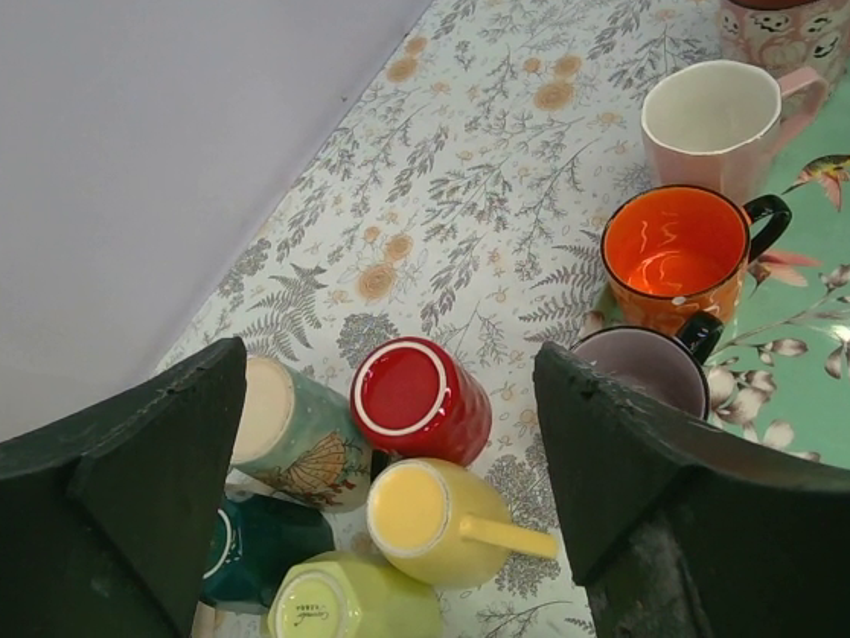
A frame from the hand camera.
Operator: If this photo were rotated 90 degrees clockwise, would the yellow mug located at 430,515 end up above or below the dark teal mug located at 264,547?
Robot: Below.
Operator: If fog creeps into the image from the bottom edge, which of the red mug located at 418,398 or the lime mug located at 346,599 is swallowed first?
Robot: The lime mug.
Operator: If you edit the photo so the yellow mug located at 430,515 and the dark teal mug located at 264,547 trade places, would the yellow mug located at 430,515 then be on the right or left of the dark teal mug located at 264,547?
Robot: Left.
